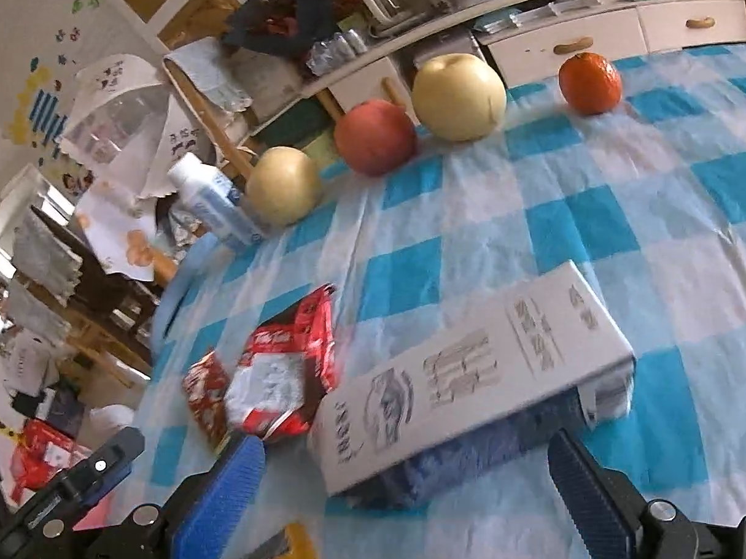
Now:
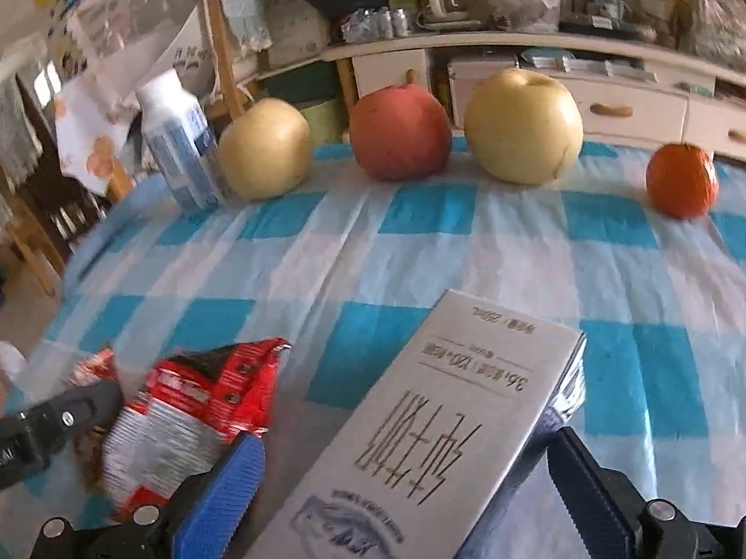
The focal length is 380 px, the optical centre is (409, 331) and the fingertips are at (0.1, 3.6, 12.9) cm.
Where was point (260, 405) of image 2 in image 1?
[325, 328]
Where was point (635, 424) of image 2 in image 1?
[574, 256]
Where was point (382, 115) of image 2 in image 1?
[356, 129]
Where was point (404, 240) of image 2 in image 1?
[399, 208]
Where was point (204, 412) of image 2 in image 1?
[289, 346]
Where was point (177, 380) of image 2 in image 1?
[267, 336]
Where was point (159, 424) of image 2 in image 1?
[261, 367]
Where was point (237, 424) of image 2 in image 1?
[312, 343]
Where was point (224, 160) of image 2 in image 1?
[254, 204]
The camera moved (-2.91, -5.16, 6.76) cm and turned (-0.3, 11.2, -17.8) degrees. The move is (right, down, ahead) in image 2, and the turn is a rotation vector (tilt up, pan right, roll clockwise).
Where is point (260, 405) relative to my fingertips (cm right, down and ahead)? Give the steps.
Same point in image 1: (325, 328)
Lens distortion: small
With the camera's turn undone = (325, 328) rotated by (0.3, -11.2, 17.8) degrees = (249, 287)
Parallax in y = 287 - 405 = -118 px
Pixels from centre = 287 - 331 = -44 px
Depth = (focal length × move down - pixels from centre × move ahead) / parallax = (380 × (-5.16) - (-44) × 6.76) / (-118) = (-1960.8 - (-297.44)) / (-118) = -1663.36 / (-118) = 14.1 cm
Right of the camera ≈ -6.0 cm
Down from the camera ≈ 3.0 cm
From the fingertips = (right, down, depth) - fingertips = (-6.0, 3.0, 14.1) - (0.1, 3.6, 12.9) = (-6.1, -0.6, 1.2) cm
Between the fingers? no
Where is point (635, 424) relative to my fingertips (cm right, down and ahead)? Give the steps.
Same point in image 1: (574, 256)
Lens distortion: too large to triangulate
Depth by eye ≈ 12.1 cm
Right of the camera ≈ 8.5 cm
Down from the camera ≈ 3.5 cm
From the fingertips = (right, down, depth) - fingertips = (8.5, 3.5, 12.1) - (0.1, 3.6, 12.9) = (8.4, -0.1, -0.8) cm
Between the fingers? no
